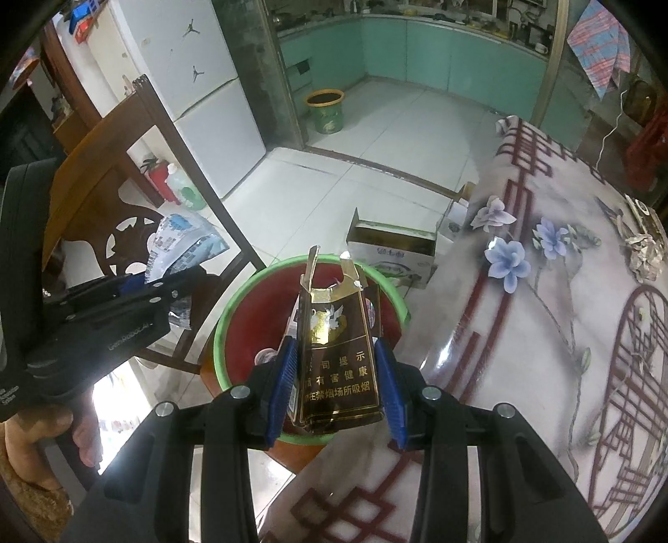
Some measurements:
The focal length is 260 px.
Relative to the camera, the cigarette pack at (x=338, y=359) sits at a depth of 119 millimetres.
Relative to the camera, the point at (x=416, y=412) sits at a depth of 69 millimetres.
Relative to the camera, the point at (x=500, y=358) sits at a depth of 190 millimetres.
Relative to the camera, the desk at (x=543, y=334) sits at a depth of 190 millimetres.
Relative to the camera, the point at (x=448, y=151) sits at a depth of 1362 millimetres.
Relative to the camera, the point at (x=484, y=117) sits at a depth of 1541 millimetres.
